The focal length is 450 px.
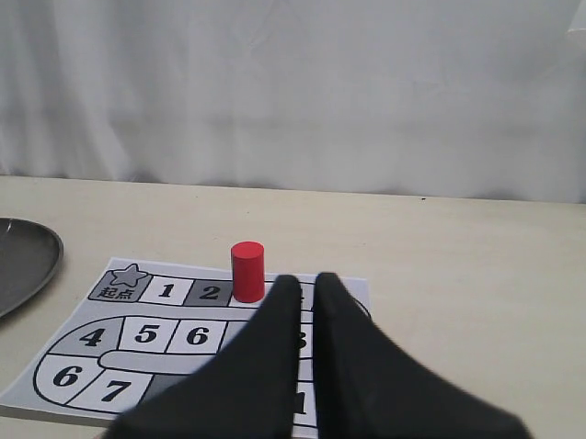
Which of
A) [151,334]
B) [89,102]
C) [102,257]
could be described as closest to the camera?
[151,334]

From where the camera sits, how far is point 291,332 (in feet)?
0.28

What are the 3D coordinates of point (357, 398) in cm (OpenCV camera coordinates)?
(0.9, 2.4, 6.2)

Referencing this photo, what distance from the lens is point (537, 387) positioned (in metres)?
0.39

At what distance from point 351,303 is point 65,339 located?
1.316 feet

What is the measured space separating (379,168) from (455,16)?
0.23 m

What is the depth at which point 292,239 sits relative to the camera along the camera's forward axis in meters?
0.59

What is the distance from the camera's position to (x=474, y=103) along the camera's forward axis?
0.64 meters

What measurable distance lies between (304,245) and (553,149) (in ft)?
1.31

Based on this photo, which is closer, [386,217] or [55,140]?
[386,217]

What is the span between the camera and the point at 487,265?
546mm

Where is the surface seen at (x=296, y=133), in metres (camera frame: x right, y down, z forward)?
(0.006, -0.131, 0.685)

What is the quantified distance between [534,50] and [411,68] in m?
0.16

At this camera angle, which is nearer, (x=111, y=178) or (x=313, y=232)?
(x=313, y=232)

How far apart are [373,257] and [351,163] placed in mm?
198

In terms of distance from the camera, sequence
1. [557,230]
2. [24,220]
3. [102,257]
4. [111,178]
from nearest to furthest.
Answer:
[102,257] → [24,220] → [557,230] → [111,178]

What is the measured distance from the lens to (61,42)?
2.116 ft

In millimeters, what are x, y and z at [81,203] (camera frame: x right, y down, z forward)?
(-312, -24, 672)

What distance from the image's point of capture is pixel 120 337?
42.5 cm

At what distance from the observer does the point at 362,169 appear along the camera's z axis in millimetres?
705

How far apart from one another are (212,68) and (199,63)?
0.067 feet

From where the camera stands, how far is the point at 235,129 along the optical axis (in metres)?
0.69

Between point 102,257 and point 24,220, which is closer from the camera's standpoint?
point 102,257
